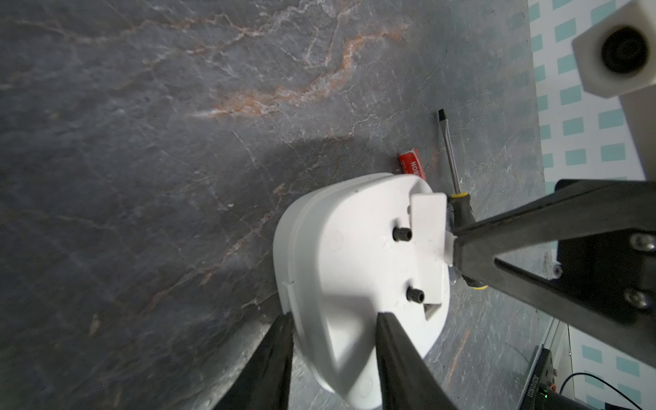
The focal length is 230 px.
(1) Distance from the end of the fingers to the screwdriver located at column 459, row 195, please. Give it in inches. No need to be exact. Digits only.
Solution: 7
(2) How far does the red battery located at column 411, row 164 sit from the gripper fingertips? Give it in inches. No need to be exact. Digits only.
Solution: 5
